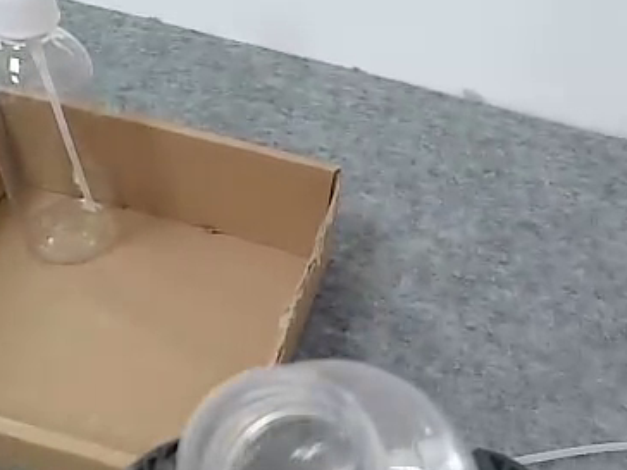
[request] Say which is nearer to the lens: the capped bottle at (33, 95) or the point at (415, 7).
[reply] The capped bottle at (33, 95).
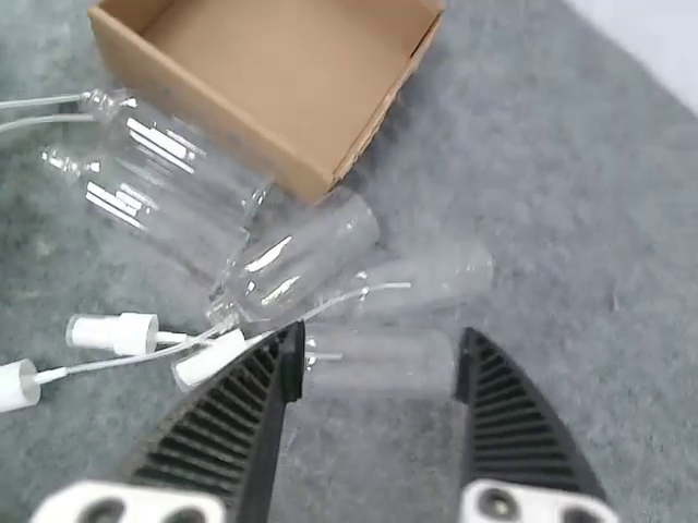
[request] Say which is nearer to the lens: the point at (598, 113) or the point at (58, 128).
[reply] The point at (58, 128).
